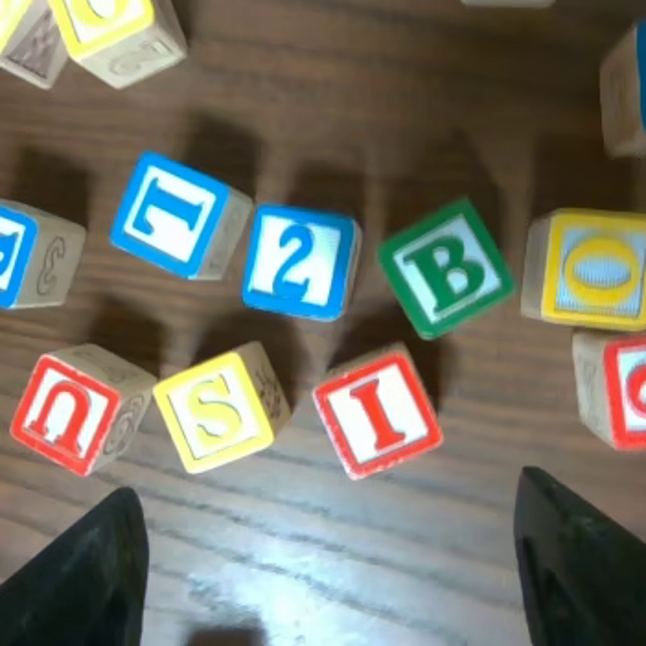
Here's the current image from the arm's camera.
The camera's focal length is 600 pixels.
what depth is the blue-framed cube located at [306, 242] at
about 17.3 cm
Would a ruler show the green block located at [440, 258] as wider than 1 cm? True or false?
true
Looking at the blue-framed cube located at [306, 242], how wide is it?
about 3.1 cm
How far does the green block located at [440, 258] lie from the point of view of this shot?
about 16.9 cm
